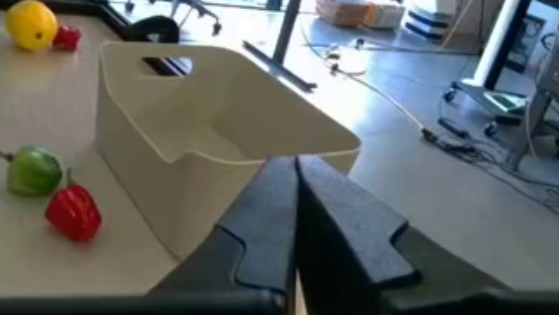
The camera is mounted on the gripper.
### What would it take, sideways and vertically, for the arm to point at the red pepper at (71, 210)? [inches]
The sideways and vertical offset from the gripper's axis to the red pepper at (71, 210) is 4.7 inches to the left and 5.5 inches down.

### Suppose you drive the end effector forward by 18 inches. Would you still come up short of the red pepper at (71, 210)?
no

### gripper has to go left to reach the white basket at (194, 127)?
yes

